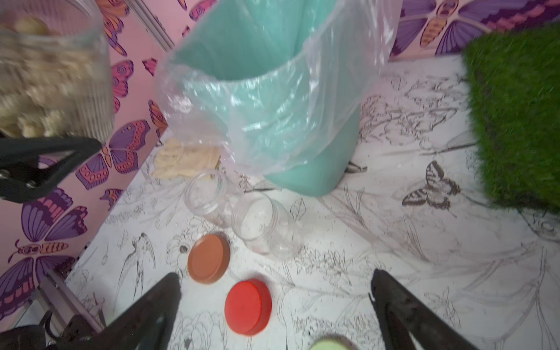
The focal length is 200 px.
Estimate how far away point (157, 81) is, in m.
0.22
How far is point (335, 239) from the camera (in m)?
0.32
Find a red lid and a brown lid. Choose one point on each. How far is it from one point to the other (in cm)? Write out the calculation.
Red lid: pixel (247, 306), depth ≈ 29.5 cm
Brown lid: pixel (209, 257), depth ≈ 37.0 cm
Offset across the image ≈ 9.0 cm
Depth offset = 37.0 − 29.5 = 7.5 cm
Distance = √(offset across the image² + depth offset²) = √(9.0² + 7.5²) = 11.7 cm
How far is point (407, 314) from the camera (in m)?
0.07
